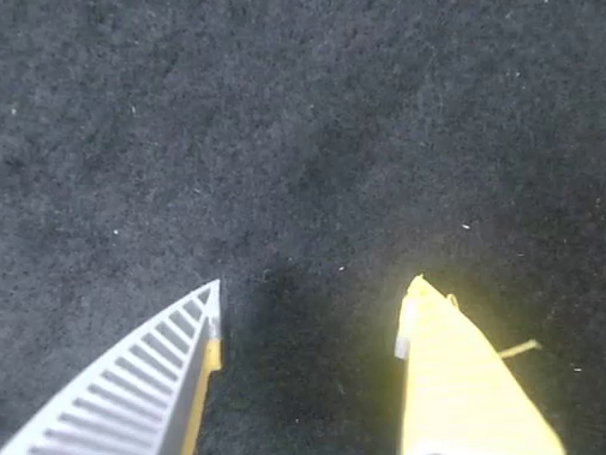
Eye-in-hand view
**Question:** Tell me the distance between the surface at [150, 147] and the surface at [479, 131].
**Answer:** 8.5cm

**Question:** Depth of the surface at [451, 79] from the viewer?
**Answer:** 14.3cm

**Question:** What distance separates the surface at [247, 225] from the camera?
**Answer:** 14.1cm

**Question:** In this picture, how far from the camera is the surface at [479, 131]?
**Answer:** 14.3cm

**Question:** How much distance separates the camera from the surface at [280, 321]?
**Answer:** 14.1cm

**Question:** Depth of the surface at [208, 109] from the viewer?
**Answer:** 14.0cm

